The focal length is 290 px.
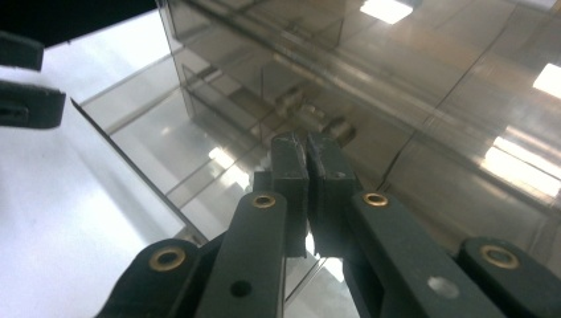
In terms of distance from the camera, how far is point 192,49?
0.547ft

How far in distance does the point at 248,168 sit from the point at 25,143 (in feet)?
0.544

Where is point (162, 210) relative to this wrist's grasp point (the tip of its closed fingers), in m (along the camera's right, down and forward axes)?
(-0.084, 0.024, 0.070)

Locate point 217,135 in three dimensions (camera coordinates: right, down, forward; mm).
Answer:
(-47, -18, 217)

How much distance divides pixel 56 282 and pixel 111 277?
0.029 meters

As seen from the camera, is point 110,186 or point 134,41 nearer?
point 110,186

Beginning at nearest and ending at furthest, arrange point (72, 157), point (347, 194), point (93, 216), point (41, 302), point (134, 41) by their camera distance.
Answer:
point (347, 194) < point (41, 302) < point (93, 216) < point (72, 157) < point (134, 41)

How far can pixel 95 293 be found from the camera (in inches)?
5.99

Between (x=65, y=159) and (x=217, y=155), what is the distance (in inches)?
4.25

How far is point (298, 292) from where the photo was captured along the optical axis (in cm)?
15.6

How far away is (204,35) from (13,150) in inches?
6.74

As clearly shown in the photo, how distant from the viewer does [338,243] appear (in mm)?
83

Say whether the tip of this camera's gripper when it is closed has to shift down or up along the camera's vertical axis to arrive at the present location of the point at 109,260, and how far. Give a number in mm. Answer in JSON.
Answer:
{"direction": "down", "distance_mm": 49}

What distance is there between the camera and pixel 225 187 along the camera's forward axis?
19.3 centimetres

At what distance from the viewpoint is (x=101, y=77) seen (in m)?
0.261

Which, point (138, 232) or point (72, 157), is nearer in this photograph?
point (138, 232)

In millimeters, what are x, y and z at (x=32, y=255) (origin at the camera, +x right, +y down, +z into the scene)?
(-141, 54, 163)

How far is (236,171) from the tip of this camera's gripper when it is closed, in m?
0.098

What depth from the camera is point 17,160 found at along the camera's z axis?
0.200 m

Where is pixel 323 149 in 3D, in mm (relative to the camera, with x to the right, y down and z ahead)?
(15, -4, 96)

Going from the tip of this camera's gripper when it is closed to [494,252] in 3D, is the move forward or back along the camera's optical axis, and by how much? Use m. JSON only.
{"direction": "back", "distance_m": 0.053}

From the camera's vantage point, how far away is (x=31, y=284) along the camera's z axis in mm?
153

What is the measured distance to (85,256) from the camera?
164 mm

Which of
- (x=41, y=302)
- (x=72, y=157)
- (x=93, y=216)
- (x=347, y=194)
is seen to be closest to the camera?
(x=347, y=194)

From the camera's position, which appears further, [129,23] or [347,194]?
[129,23]

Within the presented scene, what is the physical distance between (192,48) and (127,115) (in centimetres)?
5.8
